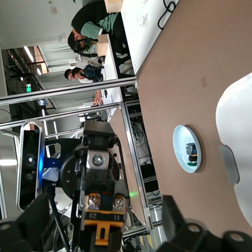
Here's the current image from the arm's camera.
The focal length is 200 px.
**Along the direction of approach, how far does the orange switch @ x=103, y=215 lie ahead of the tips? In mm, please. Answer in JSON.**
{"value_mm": 17}

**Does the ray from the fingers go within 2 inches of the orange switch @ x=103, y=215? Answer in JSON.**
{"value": true}

